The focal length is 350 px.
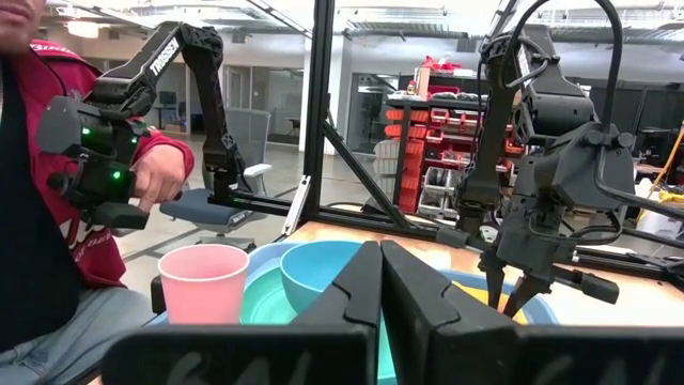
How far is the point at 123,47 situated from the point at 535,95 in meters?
5.838

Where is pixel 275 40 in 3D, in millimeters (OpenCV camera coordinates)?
(-925, -2081, 4691)

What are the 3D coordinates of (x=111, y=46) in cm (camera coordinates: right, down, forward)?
(-324.4, -205.6, 480.5)

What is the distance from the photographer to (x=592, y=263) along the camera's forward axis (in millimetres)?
666

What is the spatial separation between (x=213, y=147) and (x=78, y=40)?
560.3cm

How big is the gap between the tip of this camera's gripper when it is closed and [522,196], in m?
0.325

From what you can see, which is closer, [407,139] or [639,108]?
[407,139]

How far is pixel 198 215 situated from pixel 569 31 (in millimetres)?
4366

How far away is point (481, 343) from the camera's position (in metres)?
0.044

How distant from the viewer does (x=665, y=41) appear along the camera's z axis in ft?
12.046

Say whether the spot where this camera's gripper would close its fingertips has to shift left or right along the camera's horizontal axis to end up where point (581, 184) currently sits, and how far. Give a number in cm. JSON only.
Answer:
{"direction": "right", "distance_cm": 19.6}

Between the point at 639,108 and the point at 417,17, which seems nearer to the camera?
the point at 639,108

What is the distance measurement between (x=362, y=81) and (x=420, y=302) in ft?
16.250

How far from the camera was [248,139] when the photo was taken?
7.380ft

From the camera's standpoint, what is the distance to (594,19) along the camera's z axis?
375.0cm

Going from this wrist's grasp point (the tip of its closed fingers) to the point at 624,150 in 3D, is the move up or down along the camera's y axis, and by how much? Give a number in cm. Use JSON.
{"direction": "up", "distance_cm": 5.6}

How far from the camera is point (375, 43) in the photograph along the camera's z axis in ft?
15.495

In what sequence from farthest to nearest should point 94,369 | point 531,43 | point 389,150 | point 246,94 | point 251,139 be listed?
point 246,94
point 389,150
point 251,139
point 531,43
point 94,369

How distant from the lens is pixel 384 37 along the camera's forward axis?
4700 millimetres

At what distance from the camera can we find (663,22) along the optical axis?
3530 mm

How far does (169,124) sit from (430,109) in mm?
3736

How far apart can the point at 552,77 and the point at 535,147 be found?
3.91 inches

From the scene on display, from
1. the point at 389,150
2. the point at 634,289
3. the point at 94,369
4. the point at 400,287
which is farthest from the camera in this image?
the point at 389,150

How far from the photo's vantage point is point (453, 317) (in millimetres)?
61

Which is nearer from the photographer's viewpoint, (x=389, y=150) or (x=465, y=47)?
(x=389, y=150)

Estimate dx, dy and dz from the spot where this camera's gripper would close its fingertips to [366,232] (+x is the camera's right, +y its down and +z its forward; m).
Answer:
(0.039, 0.066, 0.646)

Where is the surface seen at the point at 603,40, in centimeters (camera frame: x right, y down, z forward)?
(292.9, -172.7, 386.7)
